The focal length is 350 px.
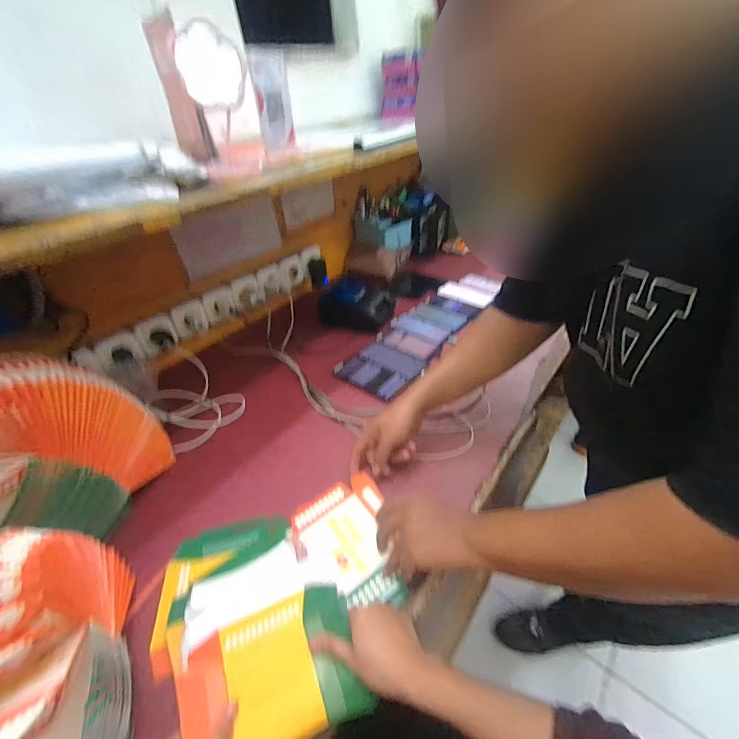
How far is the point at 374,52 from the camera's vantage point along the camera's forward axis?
1112 mm

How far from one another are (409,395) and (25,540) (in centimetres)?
49.2

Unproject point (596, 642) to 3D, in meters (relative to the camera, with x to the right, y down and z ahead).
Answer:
(0.641, 0.774, 0.988)

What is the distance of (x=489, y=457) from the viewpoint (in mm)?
601

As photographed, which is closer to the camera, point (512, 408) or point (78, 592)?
point (78, 592)

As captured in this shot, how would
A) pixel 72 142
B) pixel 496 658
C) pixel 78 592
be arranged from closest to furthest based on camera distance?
pixel 78 592
pixel 72 142
pixel 496 658

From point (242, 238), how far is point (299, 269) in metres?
0.188

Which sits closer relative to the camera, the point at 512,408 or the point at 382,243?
the point at 512,408

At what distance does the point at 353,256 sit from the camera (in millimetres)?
1282

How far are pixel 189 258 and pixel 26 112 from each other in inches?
13.82

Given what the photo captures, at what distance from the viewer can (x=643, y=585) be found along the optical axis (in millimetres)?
273

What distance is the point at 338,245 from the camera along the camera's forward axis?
1262 mm

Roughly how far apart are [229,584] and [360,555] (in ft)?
0.576

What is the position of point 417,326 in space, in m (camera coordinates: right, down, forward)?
(0.130, -0.118, 0.952)

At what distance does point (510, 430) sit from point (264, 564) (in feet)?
1.510

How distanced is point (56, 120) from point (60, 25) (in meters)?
0.150

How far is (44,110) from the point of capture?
63.0cm

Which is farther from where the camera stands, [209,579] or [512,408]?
[512,408]

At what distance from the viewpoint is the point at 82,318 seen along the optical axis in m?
0.748

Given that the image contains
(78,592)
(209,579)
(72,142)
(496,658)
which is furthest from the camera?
(496,658)

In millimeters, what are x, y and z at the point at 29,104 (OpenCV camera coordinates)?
(-600, -466, 615)

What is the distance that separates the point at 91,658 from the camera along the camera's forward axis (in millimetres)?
343

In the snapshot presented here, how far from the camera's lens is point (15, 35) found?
0.583 meters
